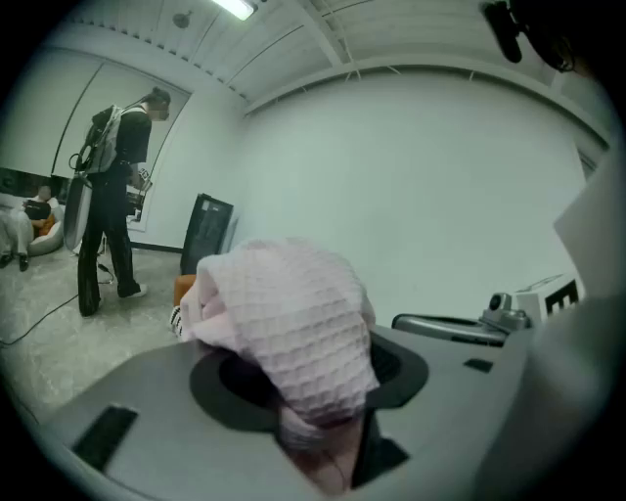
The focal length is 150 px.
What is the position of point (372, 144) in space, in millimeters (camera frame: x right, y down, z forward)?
(420, -756, 878)

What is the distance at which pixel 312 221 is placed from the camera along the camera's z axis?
105.7 cm

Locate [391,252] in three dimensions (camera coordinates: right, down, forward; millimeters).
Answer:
(431, 15, 754)

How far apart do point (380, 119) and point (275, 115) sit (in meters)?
1.575

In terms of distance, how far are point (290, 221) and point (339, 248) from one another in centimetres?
48.8

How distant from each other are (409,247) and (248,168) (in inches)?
77.03

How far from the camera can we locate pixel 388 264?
0.755 m

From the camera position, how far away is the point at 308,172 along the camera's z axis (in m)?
1.141

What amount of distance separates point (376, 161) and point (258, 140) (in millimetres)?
1719

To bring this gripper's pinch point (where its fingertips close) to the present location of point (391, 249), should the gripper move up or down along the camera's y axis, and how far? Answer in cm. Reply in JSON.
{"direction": "up", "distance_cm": 6.0}

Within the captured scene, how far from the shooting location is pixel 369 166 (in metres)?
0.876

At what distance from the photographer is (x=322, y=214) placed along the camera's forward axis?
3.348 feet

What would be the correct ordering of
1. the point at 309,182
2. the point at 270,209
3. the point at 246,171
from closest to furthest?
the point at 309,182 < the point at 270,209 < the point at 246,171

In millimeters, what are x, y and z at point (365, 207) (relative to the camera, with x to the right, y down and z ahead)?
(322, -262, 864)

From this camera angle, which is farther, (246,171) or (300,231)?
(246,171)

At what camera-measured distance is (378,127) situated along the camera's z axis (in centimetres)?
86.3

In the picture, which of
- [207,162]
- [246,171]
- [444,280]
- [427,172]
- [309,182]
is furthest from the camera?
[207,162]

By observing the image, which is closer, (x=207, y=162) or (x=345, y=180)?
(x=345, y=180)

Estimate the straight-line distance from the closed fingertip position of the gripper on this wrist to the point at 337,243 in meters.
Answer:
0.840

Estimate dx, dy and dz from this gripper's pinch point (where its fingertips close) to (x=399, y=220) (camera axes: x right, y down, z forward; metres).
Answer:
(0.476, -0.220, 0.640)

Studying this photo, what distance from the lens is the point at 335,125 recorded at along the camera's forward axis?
106.7 cm

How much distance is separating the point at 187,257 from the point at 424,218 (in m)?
2.193

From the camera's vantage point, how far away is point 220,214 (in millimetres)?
1465

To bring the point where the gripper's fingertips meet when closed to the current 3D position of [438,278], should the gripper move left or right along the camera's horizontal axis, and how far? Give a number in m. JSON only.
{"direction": "right", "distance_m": 0.627}

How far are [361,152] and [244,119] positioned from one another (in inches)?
100.64

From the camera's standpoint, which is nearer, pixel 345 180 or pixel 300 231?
pixel 345 180

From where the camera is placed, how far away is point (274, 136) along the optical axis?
1510 millimetres
